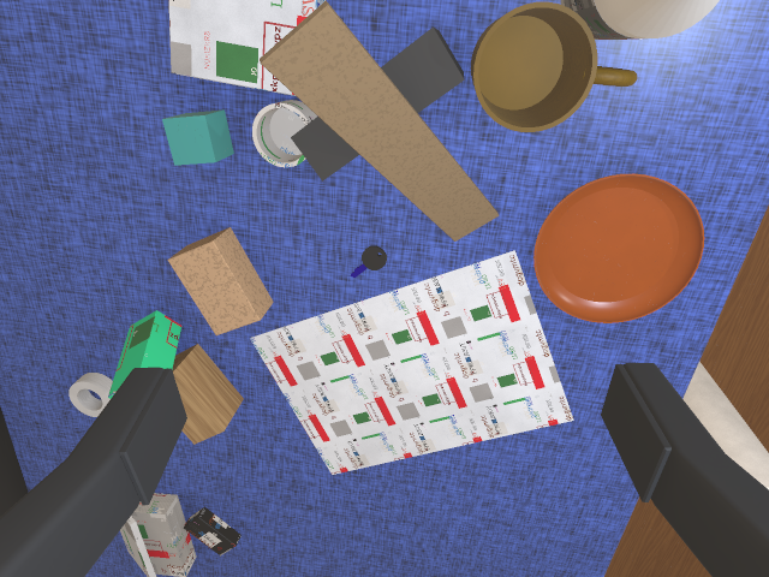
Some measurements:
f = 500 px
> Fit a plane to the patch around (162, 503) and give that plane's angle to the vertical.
0 deg
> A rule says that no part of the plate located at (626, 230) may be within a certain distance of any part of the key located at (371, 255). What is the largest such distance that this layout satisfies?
0.14 m
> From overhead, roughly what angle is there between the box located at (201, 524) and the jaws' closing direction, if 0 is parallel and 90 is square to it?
48 deg
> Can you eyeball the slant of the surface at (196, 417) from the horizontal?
0 deg
